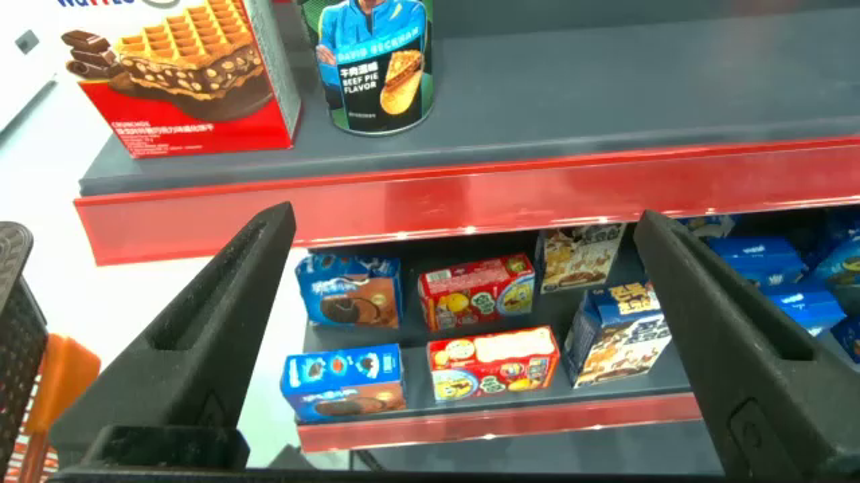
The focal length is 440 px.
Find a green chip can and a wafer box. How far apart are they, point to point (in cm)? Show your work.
Green chip can: pixel (376, 67), depth ≈ 22.9 cm
Wafer box: pixel (175, 67), depth ≈ 21.4 cm
Offset across the image ≈ 9.8 cm
Depth offset = 22.9 - 21.4 = 1.5 cm
Straight-line distance = √(offset across the image² + depth offset²) = √(9.8² + 1.5²) = 9.9 cm
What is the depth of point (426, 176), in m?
0.24
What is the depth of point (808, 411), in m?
0.07
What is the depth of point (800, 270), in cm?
54.2
